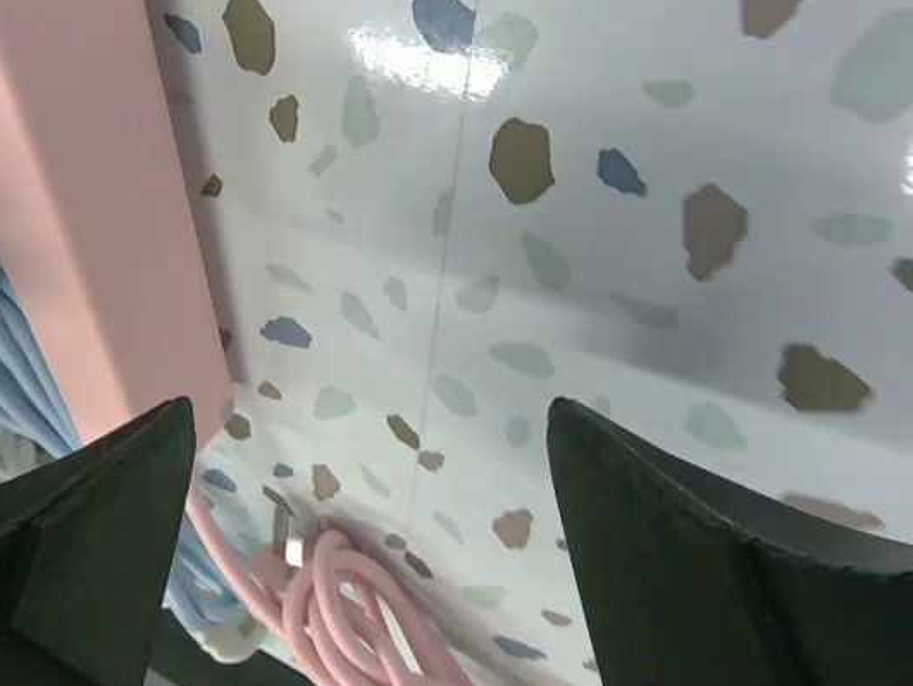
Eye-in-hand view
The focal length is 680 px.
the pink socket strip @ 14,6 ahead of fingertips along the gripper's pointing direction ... 4.7 cm
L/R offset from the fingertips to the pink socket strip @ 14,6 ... 6.7 cm to the left
